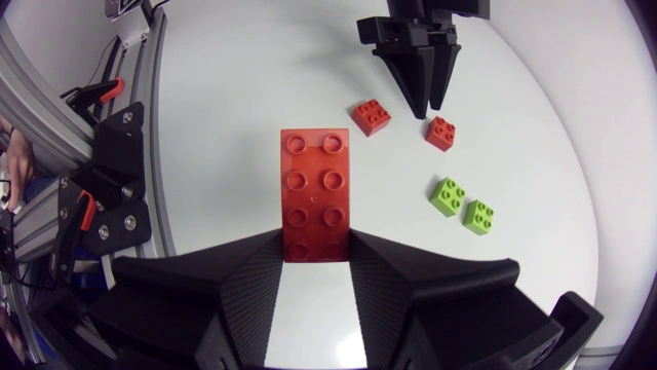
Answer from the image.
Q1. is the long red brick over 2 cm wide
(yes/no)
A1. yes

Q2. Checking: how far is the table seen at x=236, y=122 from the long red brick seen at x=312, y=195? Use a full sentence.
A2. The segment joining the table and the long red brick has a length of 18.0 cm.

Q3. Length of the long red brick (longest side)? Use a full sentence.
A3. The span of the long red brick along its longest direction is 6.4 cm.

